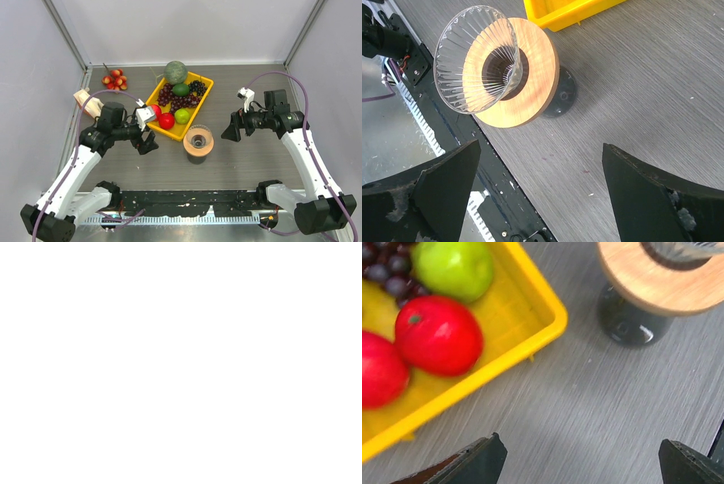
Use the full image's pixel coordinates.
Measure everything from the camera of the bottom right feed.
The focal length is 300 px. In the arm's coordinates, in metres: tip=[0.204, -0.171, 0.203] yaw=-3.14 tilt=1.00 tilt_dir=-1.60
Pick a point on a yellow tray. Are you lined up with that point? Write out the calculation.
Yellow tray: at (542, 313)
Spot straight below the gripper: (572, 446)
Offset right in the image: about -0.033 m
Offset up in the image: about 0.140 m
Image right, in the arm's axes = (cos(yaw), sin(yaw)) = (cos(-3.14), sin(-3.14)) = (-1.000, -0.002)
Image up, in the arm's axes = (-sin(yaw), cos(yaw)) = (0.002, -1.000)
Move = offset right * image right + offset up * image up = -0.033 * (-1.000, -0.002) + 0.140 * (0.002, -1.000) = (0.033, -0.140) m
Goal = tip + move = (0.204, -0.171) + (0.033, -0.140) = (0.237, -0.311) m
Length of the move = sqrt(0.033^2 + (-0.140)^2) = 0.144 m
Lined up (within 0.02 m)? 0.144 >= 0.02, so no
